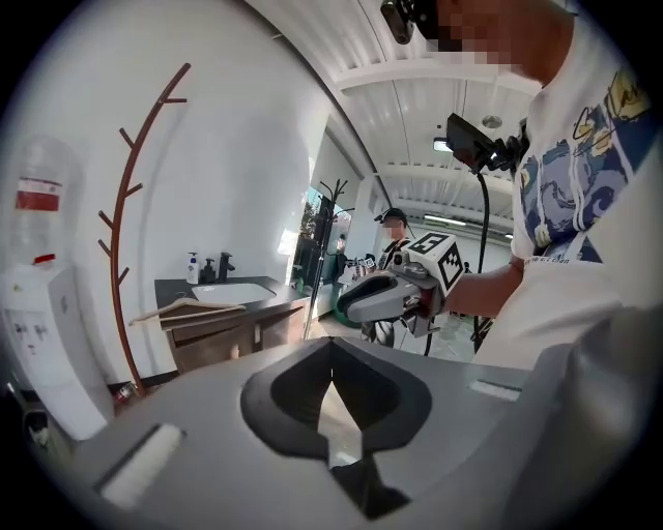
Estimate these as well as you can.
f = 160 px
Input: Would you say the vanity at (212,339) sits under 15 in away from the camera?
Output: no
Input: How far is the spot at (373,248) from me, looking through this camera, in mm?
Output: 3790 mm
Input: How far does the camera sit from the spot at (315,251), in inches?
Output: 87.2 in
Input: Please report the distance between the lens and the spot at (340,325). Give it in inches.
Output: 88.1 in
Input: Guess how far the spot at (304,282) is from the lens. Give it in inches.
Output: 79.6 in
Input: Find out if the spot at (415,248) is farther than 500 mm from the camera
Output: no
